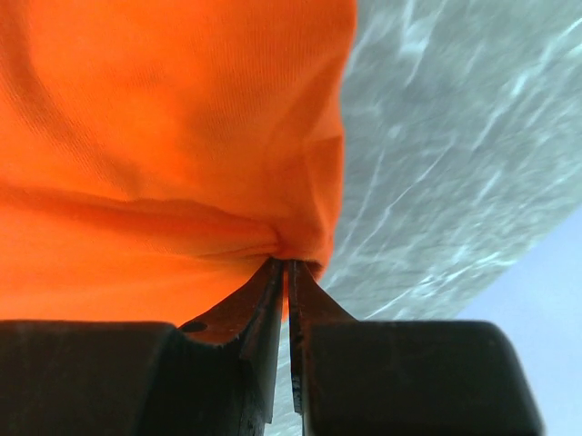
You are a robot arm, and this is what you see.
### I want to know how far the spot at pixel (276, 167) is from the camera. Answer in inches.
~4.5 in

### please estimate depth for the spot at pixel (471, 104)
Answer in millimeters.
~132 mm

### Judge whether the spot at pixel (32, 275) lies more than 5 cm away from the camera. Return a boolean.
true

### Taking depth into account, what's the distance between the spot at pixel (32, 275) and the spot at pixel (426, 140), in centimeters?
~14.5 cm

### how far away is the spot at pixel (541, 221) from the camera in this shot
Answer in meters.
~0.228 m

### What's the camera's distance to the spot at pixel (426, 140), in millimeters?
~137 mm

